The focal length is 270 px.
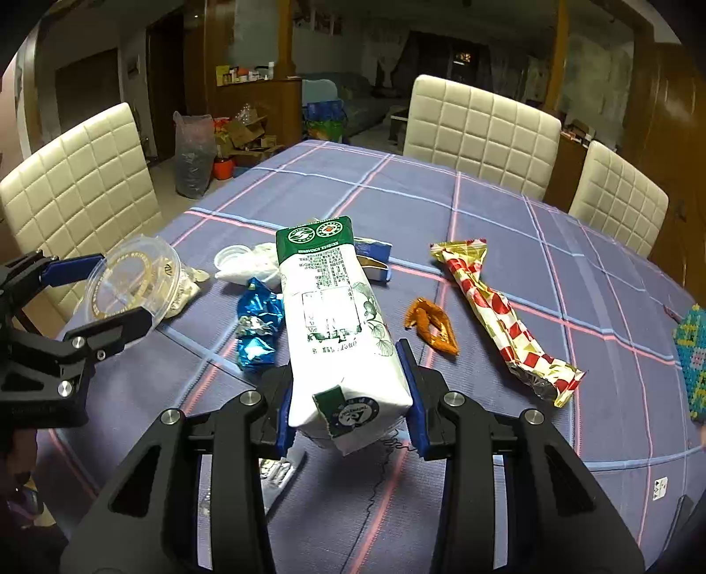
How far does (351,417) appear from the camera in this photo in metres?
0.076

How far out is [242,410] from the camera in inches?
2.68

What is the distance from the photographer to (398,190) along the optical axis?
411 millimetres

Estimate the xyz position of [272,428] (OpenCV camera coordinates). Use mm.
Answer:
(-22, 41, 66)

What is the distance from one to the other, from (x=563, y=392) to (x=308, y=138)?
2.755 metres

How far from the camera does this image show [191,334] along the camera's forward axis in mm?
200

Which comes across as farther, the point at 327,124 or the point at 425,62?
the point at 425,62

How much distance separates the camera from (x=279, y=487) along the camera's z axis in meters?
0.123

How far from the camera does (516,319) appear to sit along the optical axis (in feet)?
0.710

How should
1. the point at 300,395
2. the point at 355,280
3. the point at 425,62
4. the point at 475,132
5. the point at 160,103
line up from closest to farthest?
1. the point at 300,395
2. the point at 355,280
3. the point at 475,132
4. the point at 160,103
5. the point at 425,62

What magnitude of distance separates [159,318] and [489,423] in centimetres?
16.2

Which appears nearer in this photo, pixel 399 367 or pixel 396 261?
pixel 399 367

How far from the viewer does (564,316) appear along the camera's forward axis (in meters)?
0.245

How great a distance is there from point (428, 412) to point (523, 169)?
0.700 meters

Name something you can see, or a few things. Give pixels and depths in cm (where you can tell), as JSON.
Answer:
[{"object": "purple plaid tablecloth", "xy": [485, 211], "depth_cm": 39.4}, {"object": "orange peel scrap", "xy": [434, 329], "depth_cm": 22.2}, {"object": "white crumpled bag", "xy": [249, 262], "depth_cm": 23.4}, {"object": "blue foil wrapper", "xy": [258, 329], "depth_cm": 18.3}, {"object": "red-and-white checked wrapper", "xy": [498, 317]}, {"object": "green-and-white carton", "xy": [335, 317], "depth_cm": 9.4}]

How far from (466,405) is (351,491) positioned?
115 mm

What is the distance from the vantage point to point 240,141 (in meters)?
1.948

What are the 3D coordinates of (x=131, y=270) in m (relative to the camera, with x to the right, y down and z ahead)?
(-0.139, -0.008, 0.130)
